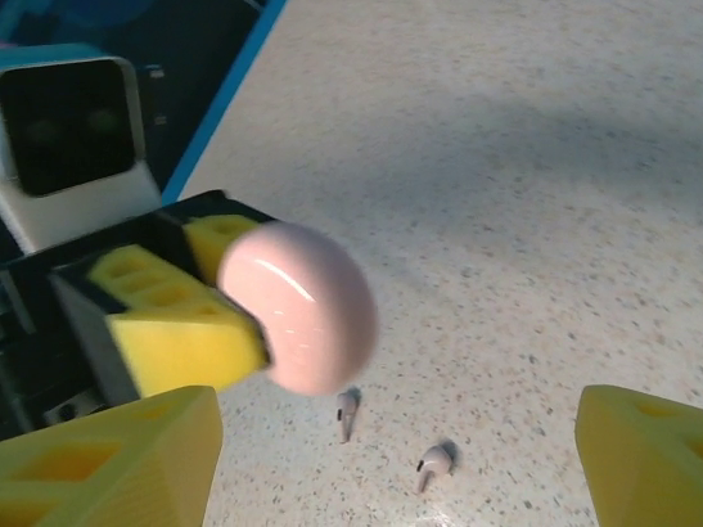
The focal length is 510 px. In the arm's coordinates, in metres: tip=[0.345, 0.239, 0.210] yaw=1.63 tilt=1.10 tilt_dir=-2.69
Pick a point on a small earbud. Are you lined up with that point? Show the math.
Small earbud: pixel (346, 401)
Spot straight below the gripper: (654, 461)
Offset right in the image ≈ -0.191 m
Offset up in the image ≈ 0.047 m
Image right, in the arm's axes = (cos(yaw), sin(yaw)) = (cos(1.63), sin(1.63)) = (-0.059, 0.998)
Image up, in the arm's axes = (-sin(yaw), cos(yaw)) = (-0.998, -0.059)
Move = offset right * image right + offset up * image up = -0.191 * (-0.059, 0.998) + 0.047 * (-0.998, -0.059) = (-0.036, -0.193) m
Goal = tip + move = (0.345, 0.239) + (-0.036, -0.193) = (0.309, 0.046) m
Length of the move = sqrt((-0.036)^2 + (-0.193)^2) = 0.196 m
Lined up (within 0.02 m)? 0.196 >= 0.02, so no
